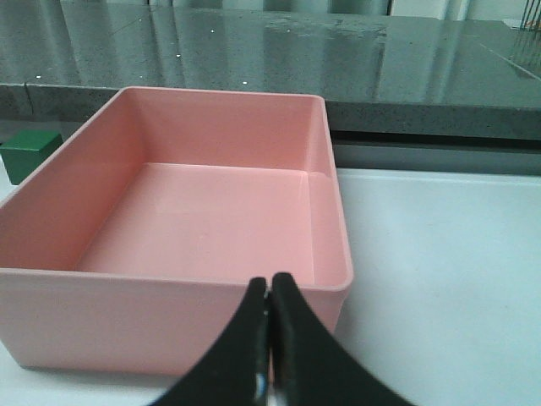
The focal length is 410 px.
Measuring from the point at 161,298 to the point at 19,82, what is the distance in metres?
0.426

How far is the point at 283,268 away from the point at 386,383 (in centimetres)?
12.9

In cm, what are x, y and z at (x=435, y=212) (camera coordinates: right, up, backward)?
(18.2, -2.1, -46.7)

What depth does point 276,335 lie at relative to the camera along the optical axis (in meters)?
0.091

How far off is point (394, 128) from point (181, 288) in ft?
1.193

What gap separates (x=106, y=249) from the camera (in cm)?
39.3

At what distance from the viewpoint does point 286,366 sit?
0.077 m

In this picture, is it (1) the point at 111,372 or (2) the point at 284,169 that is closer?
(1) the point at 111,372

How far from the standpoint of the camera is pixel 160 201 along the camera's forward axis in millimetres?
465

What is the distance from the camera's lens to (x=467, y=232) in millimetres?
439

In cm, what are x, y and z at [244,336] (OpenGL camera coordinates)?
(-0.6, -2.8, -8.2)

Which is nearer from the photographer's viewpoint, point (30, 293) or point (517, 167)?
point (30, 293)

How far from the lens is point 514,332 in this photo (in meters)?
0.328

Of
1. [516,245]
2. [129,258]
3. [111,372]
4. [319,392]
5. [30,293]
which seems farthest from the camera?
[516,245]

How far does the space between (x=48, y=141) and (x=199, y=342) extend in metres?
0.350

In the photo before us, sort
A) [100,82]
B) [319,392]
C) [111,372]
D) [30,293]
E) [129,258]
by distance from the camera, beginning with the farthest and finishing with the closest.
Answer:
[100,82], [129,258], [111,372], [30,293], [319,392]

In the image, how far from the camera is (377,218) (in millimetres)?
454

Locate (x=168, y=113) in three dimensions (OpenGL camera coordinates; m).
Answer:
(-0.127, 0.097, -0.499)

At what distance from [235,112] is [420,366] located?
0.331 m

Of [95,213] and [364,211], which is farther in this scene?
[364,211]

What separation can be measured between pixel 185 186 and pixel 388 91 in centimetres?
28.1

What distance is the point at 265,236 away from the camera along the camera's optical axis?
0.416 meters

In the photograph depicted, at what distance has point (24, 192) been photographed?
306mm
